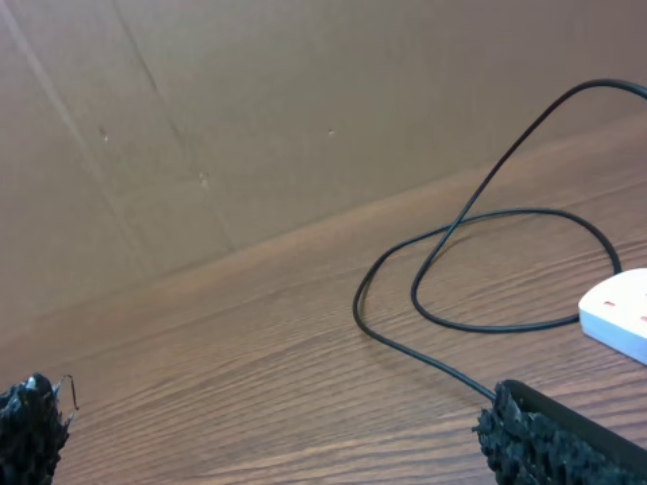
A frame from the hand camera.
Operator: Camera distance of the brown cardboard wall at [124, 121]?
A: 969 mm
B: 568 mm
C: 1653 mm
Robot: B
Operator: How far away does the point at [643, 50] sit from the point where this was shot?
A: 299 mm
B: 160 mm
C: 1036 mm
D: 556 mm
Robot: D
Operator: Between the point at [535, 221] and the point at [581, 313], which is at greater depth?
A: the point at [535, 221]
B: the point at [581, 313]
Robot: A
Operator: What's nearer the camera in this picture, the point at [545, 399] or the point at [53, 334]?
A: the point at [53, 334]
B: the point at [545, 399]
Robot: B
